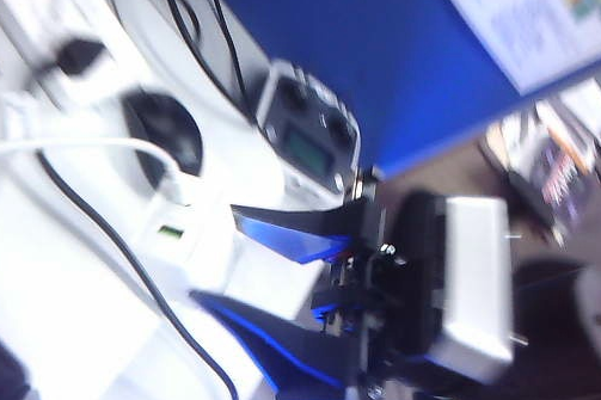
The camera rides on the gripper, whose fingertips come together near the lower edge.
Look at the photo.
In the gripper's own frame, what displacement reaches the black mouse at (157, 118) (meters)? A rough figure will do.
Left: 0.07 meters, down: 0.11 meters and forward: 0.38 meters
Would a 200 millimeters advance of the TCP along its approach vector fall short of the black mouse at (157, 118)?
Yes
